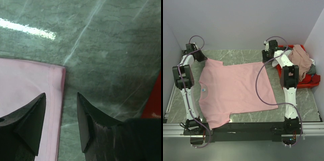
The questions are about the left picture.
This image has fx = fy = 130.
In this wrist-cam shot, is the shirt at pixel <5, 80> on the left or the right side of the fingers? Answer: Left
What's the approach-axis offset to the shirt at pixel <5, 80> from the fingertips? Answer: 3.7 cm
